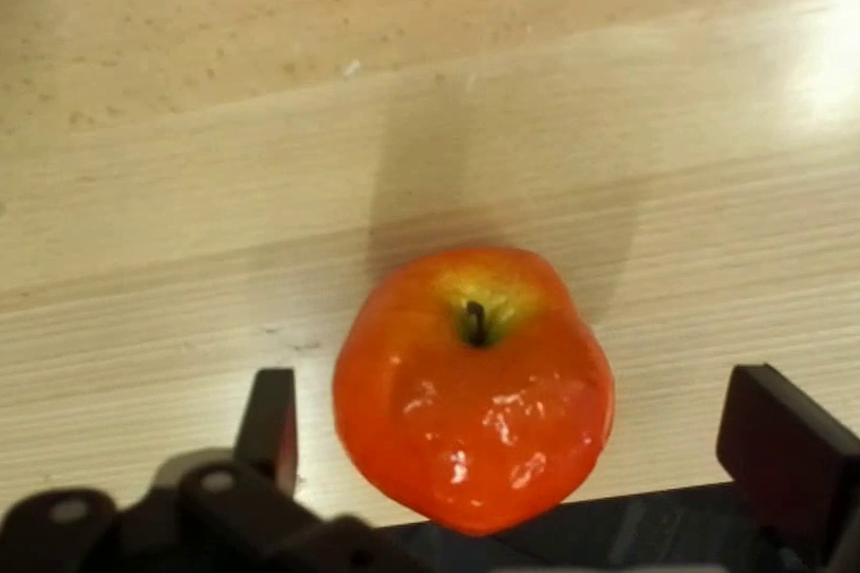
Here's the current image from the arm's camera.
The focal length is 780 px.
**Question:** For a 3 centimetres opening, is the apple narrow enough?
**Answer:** no

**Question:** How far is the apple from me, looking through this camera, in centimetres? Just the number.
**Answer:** 19.1

